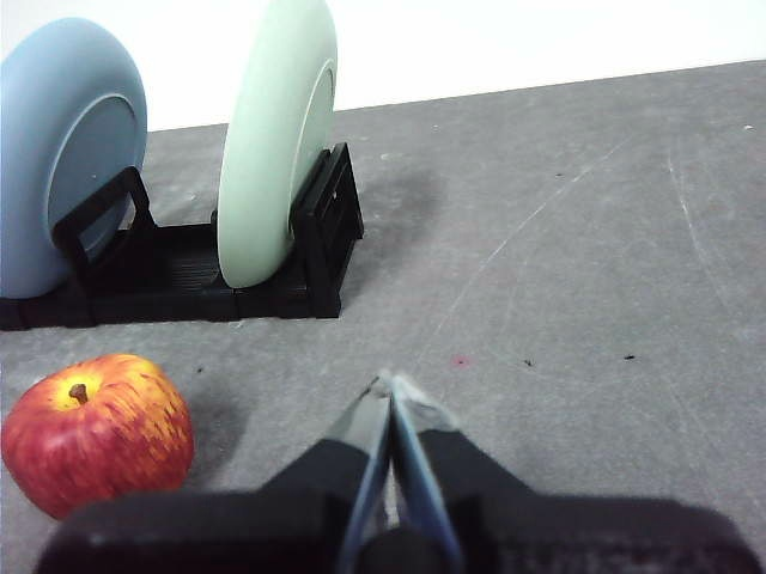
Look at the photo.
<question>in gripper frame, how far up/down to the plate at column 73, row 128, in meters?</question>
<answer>up by 0.042 meters</answer>
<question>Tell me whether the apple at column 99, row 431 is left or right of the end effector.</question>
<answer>left</answer>
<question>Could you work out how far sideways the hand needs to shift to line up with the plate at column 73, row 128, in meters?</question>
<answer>left by 0.194 meters</answer>
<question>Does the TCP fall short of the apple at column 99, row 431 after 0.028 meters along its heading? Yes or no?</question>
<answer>yes</answer>
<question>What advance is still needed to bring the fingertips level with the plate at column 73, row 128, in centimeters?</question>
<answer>about 22.8 centimeters</answer>
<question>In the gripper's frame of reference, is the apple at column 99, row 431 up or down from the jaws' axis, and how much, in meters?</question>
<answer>down by 0.060 meters</answer>
